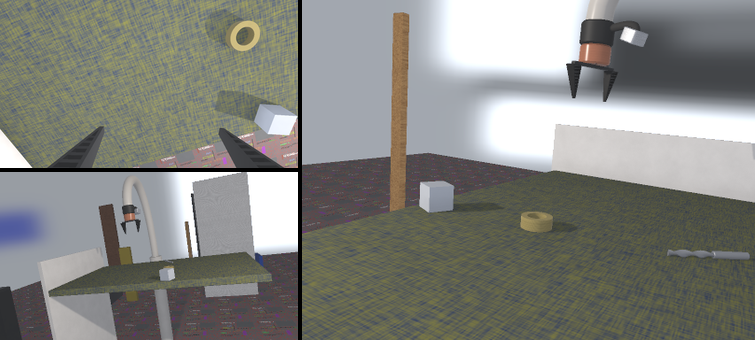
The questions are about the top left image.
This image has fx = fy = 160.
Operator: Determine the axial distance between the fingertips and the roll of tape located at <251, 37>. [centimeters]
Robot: 20.4 cm
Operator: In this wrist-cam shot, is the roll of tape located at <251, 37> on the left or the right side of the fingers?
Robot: right
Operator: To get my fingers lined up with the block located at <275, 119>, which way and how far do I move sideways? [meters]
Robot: right 0.238 m
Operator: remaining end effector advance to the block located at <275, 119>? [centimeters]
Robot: 17.3 cm
